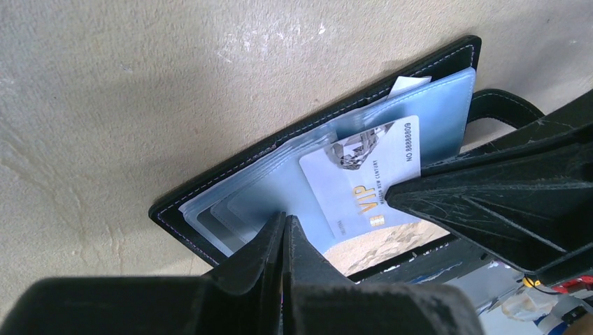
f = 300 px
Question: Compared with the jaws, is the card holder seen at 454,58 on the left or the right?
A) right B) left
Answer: A

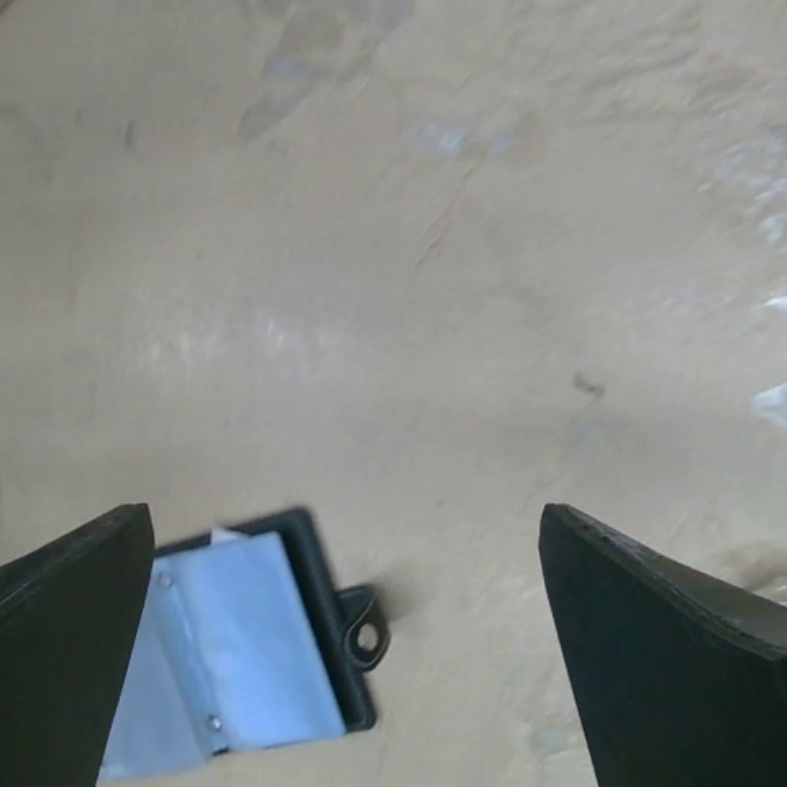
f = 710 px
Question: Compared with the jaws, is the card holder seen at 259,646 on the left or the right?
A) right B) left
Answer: B

